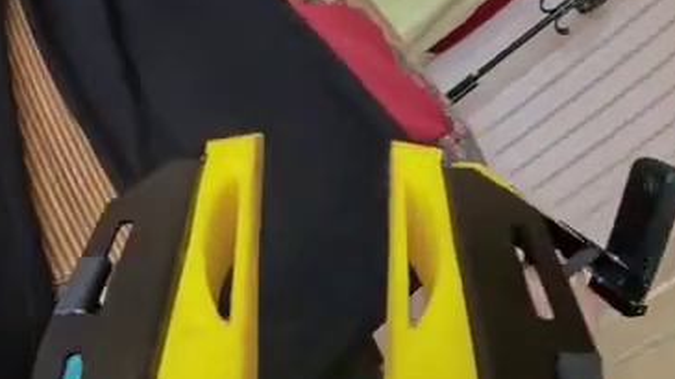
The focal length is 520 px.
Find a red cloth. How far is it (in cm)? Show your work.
Position in the image: (346, 30)
Edges: (324, 0), (444, 140)
Apparent size = sqrt((444 - 324)^2 + (140 - 0)^2) = 184 px
Actual size ≈ 31.6 cm
Distance = focal length * actual size / apparent size = 520 * 31.6 / 184 = 89.3 cm
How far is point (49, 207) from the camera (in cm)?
34.7
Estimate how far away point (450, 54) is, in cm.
262.3
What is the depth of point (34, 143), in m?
0.37
